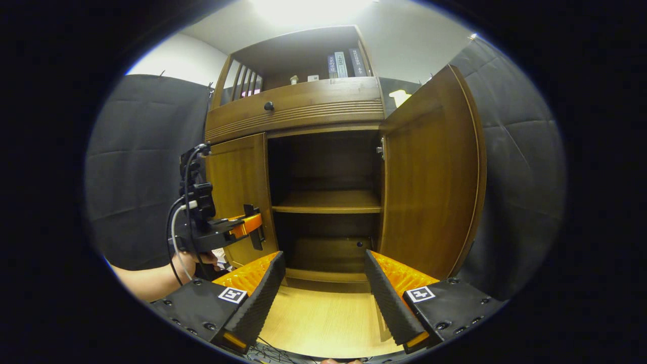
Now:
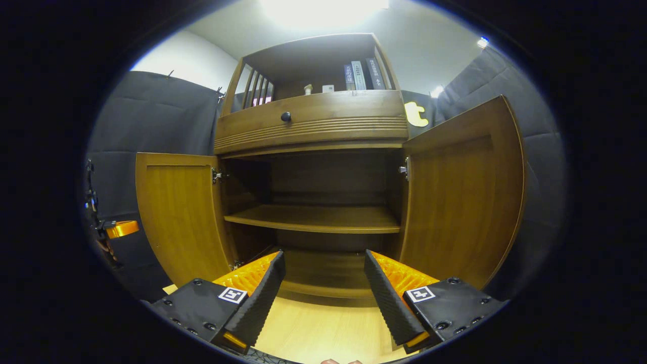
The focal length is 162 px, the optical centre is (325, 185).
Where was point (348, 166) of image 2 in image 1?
[334, 152]
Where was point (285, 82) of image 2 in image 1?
[274, 75]
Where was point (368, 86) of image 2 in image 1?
[349, 74]
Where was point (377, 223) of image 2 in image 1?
[362, 203]
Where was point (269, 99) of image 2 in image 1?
[257, 91]
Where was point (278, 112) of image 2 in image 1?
[262, 103]
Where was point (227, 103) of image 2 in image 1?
[216, 97]
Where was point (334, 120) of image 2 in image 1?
[313, 106]
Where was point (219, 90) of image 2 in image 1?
[210, 85]
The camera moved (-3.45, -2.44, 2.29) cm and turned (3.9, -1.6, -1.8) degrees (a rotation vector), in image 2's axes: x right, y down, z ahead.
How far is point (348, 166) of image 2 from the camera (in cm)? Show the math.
Match in image 1: (334, 152)
Lens distortion: small
Without the rotation = (334, 152) rotated by (-3.9, 1.6, 1.8) degrees = (339, 164)
Shift in x = 339 - 348 = -9 px, too small to triangulate
Depth by eye ≈ 72.5 cm
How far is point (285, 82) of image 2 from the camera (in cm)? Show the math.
Match in image 1: (274, 75)
Lens distortion: too large to triangulate
Depth by eye ≈ 74.0 cm
